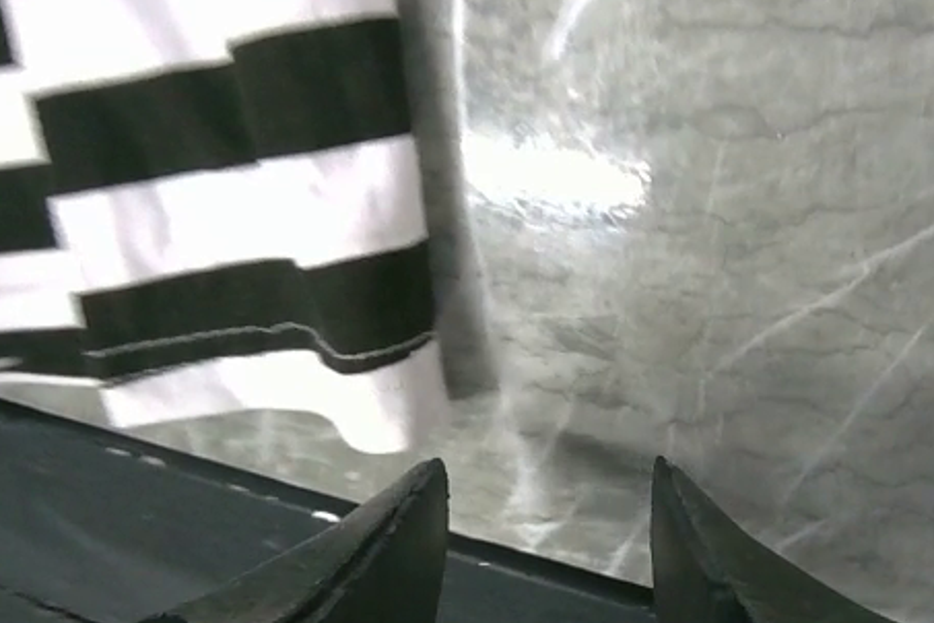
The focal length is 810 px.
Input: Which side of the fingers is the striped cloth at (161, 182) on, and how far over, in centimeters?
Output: 7.6 centimeters left.
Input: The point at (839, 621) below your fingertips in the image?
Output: Yes.
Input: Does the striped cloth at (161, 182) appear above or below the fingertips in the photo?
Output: Above.
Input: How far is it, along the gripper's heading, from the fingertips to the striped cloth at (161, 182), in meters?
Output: Approx. 0.050 meters.
